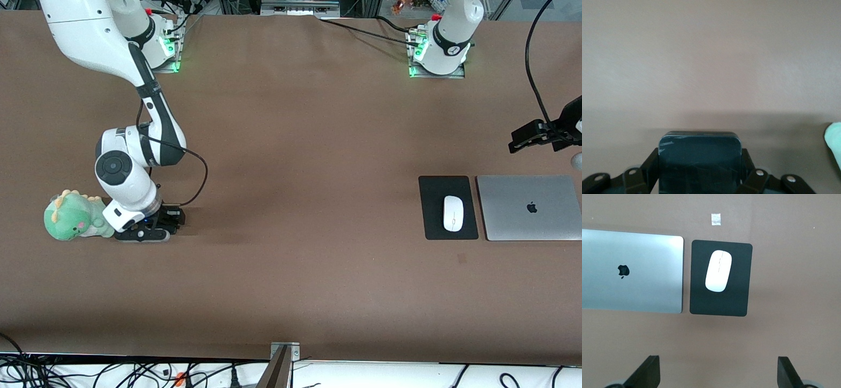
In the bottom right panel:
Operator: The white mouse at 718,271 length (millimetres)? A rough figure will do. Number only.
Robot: 112
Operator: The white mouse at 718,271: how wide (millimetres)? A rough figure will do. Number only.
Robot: 57
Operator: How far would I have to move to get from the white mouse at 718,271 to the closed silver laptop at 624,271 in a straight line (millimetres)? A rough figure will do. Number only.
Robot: 250
